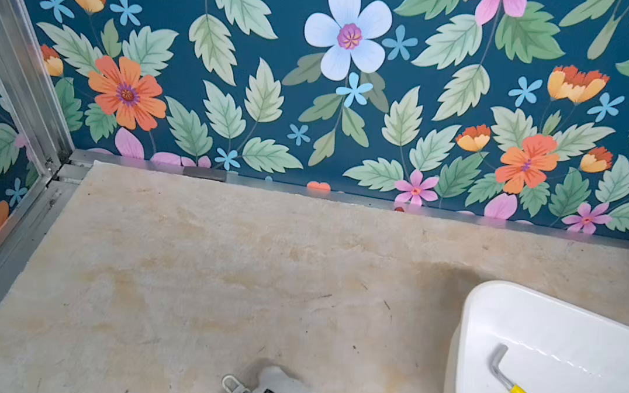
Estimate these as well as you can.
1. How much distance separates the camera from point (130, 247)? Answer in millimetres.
around 422 mm
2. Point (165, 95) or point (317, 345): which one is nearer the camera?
point (317, 345)
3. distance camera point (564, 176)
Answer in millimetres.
around 487 mm
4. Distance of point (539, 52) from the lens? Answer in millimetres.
around 405 mm
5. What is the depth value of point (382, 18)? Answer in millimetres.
around 401 mm
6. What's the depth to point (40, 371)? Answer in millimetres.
around 323 mm
